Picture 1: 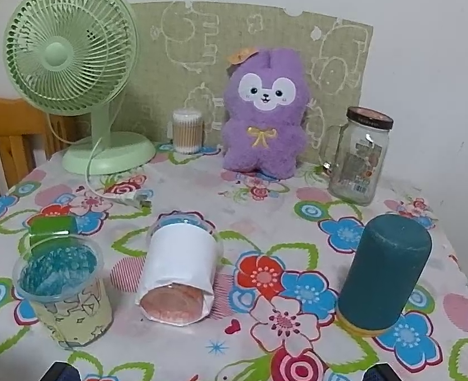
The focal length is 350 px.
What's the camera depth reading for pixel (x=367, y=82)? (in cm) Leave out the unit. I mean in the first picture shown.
57.1
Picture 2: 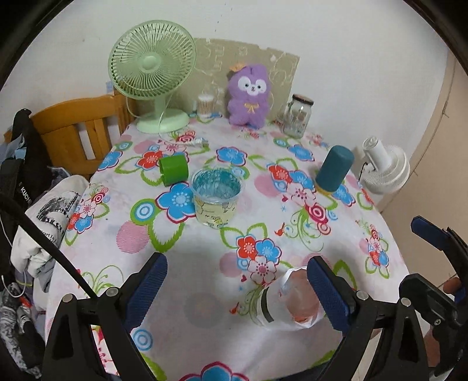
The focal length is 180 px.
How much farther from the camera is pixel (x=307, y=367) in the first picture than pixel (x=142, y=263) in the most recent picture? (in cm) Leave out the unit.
3.7
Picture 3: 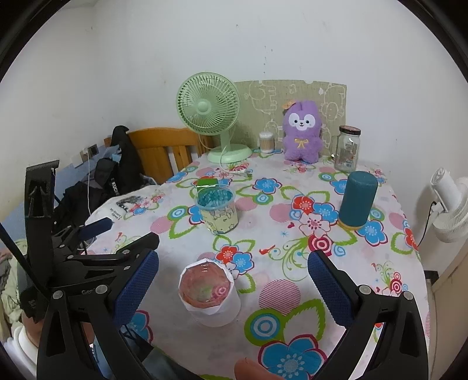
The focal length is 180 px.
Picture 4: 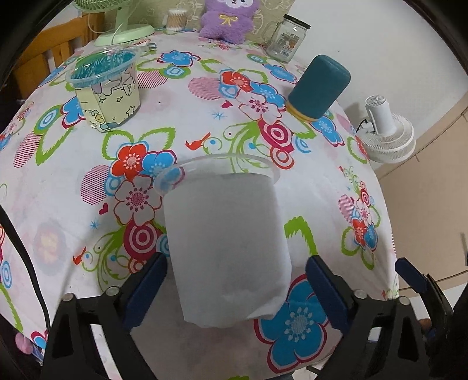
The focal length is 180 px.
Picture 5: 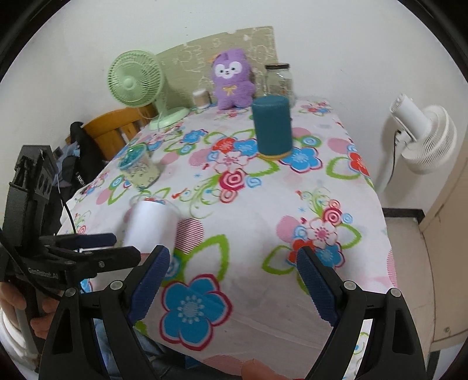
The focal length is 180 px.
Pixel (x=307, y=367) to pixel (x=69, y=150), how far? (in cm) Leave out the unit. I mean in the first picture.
54.4
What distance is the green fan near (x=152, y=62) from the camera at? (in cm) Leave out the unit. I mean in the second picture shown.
26.8
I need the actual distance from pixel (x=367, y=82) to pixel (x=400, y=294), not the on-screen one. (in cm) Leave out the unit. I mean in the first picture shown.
43.3
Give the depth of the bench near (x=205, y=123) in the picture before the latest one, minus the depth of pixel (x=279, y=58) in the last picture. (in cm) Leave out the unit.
-28.0
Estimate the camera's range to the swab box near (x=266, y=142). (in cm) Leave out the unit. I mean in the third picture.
65.0
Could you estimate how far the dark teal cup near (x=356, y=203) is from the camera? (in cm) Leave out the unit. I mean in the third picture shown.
26.5
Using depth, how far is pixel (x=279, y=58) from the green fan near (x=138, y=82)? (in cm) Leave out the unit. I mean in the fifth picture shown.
47.3
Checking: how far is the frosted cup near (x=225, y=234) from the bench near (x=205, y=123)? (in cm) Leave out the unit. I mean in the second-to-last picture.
14.5
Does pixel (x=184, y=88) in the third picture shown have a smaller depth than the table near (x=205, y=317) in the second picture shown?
no
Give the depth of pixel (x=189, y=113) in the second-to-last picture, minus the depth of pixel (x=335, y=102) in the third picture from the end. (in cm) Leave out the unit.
-31.7
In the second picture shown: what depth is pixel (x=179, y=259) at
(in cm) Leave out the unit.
23.0
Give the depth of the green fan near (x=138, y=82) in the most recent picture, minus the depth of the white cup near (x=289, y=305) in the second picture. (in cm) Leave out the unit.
27.2
